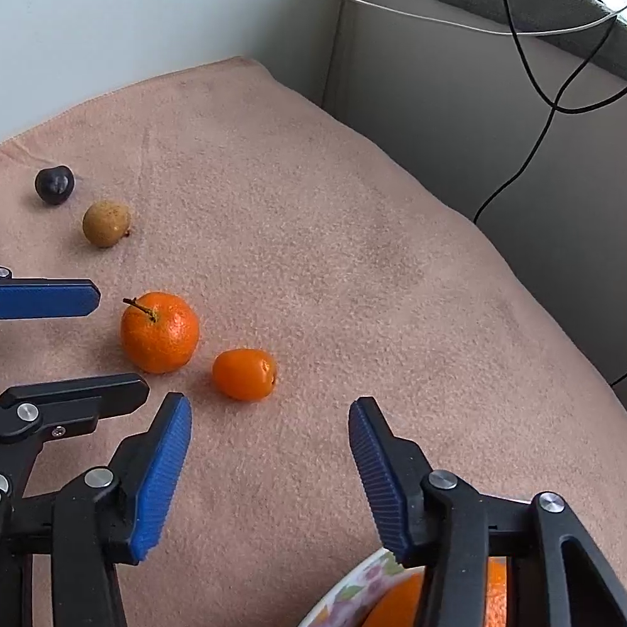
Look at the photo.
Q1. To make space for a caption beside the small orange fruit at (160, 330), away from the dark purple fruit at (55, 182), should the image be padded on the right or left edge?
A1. right

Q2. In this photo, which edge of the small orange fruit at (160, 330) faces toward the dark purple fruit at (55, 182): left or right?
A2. left

